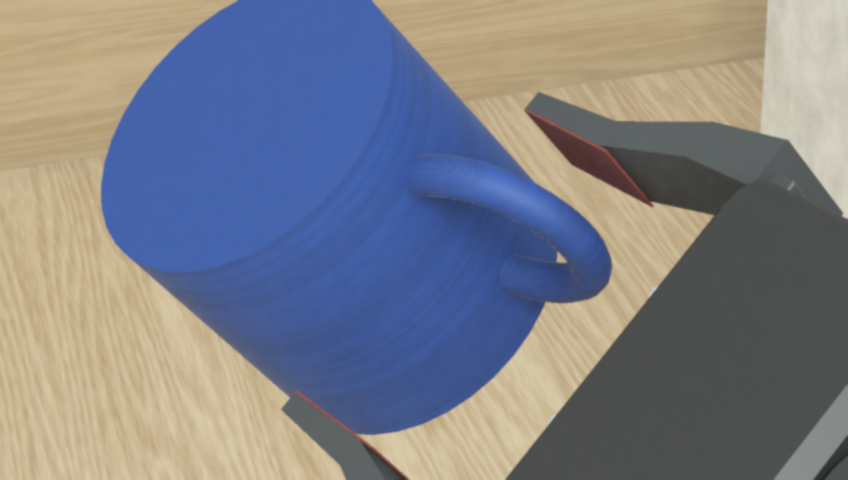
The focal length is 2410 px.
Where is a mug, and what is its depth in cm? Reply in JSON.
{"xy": [339, 212], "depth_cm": 54.9}
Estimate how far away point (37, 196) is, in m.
3.214
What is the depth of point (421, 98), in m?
0.566
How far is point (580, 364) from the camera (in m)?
2.772
